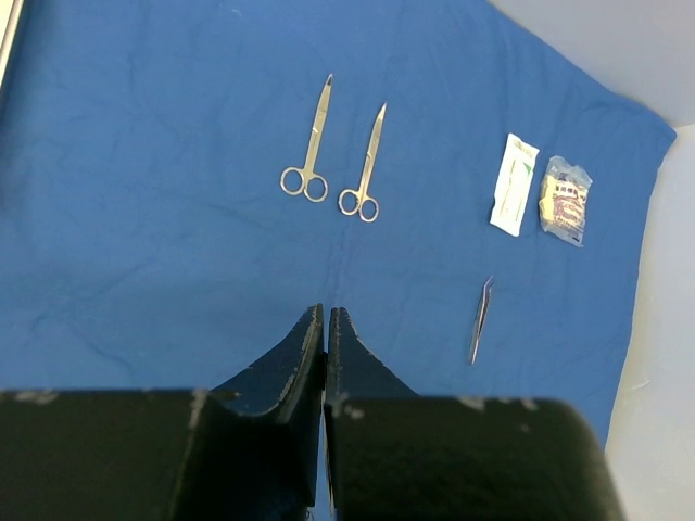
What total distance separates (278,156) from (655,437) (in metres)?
0.737

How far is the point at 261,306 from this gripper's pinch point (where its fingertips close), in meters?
0.292

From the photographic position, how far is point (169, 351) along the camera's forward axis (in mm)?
392

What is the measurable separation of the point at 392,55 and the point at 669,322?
629mm

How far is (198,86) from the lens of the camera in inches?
15.56

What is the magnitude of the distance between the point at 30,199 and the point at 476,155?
0.477 metres

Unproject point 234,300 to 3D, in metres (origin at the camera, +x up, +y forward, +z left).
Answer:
(-0.034, 0.417, 0.108)

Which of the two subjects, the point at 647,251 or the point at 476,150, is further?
the point at 647,251

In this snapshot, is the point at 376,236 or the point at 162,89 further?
the point at 376,236

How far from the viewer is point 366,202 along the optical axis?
0.479 meters

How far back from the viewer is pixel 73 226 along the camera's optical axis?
35.5cm

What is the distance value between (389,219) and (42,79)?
34.6 centimetres

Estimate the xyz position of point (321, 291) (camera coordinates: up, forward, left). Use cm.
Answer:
(-2.8, 45.8, 2.5)

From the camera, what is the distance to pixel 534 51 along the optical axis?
58.8cm

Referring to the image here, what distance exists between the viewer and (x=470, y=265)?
0.548 metres

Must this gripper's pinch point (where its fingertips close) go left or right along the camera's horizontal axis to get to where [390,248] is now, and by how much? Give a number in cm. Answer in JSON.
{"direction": "right", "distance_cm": 5.7}

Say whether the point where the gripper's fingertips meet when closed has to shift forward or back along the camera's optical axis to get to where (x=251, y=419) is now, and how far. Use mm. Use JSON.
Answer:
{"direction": "back", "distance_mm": 107}

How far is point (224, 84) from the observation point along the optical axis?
40.6 cm

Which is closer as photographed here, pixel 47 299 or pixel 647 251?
pixel 47 299

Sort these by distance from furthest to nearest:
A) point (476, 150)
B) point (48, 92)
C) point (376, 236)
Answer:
1. point (476, 150)
2. point (376, 236)
3. point (48, 92)

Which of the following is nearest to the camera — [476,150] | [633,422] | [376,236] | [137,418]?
[137,418]

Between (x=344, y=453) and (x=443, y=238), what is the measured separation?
0.513 meters

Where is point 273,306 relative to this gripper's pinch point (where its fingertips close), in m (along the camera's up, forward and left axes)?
(-0.025, 0.285, 0.068)

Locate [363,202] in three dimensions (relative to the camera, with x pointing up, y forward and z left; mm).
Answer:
(70, 477, -20)

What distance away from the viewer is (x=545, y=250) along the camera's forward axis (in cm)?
60.9

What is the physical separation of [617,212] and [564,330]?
221 mm

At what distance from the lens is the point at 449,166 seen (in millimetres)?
528
